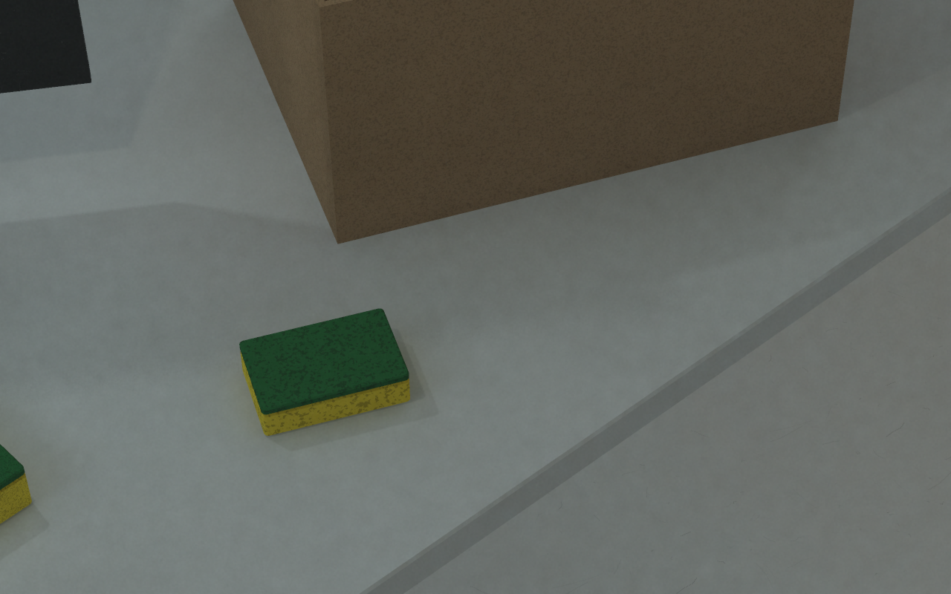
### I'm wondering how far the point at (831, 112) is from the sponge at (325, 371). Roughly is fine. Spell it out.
Forty-seven centimetres.

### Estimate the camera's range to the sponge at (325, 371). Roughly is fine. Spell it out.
One hundred fifty-four centimetres.

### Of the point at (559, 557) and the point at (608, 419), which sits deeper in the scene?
The point at (559, 557).

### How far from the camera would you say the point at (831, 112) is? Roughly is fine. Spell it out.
One hundred seventy-five centimetres.

